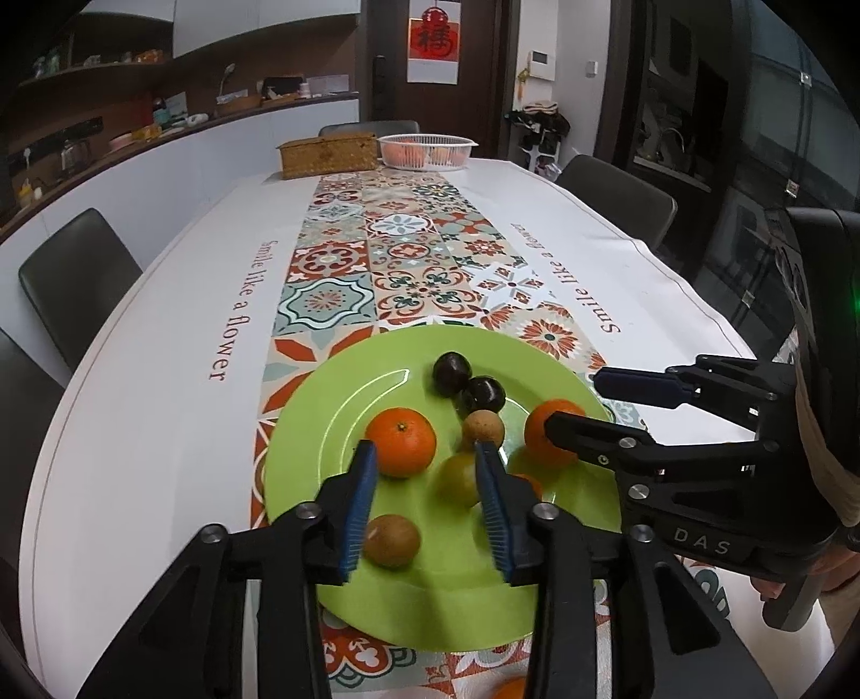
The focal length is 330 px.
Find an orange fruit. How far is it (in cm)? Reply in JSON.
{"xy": [401, 433], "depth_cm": 17.2}
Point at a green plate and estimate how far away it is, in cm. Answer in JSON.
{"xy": [449, 600], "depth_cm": 13.0}
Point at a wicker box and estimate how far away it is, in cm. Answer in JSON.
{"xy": [342, 151], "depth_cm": 68.8}
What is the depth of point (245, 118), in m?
1.15
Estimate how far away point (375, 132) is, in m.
0.90
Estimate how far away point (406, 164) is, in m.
0.71
